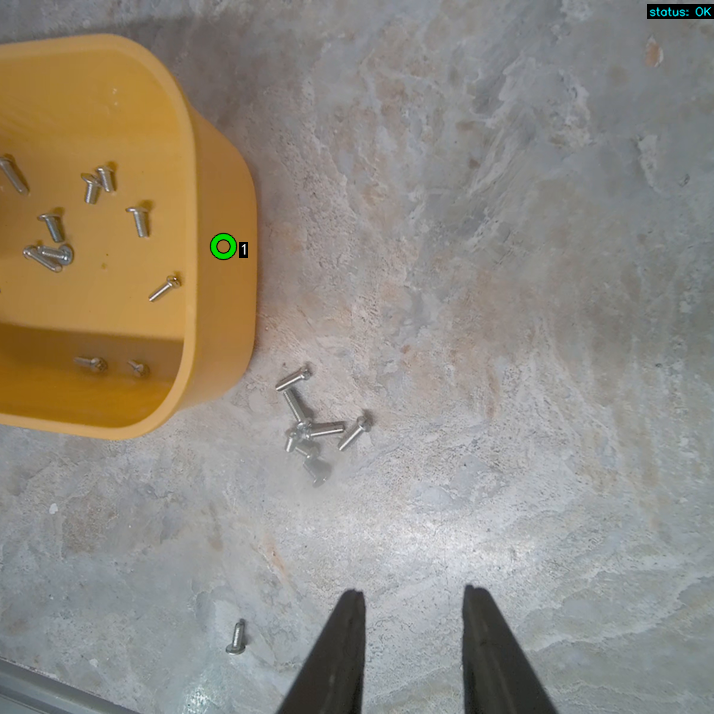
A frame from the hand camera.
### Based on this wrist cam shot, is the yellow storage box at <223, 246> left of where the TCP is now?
Yep.

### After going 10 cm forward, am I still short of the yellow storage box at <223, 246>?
Yep.

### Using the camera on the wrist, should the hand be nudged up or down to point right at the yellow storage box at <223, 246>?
Up.

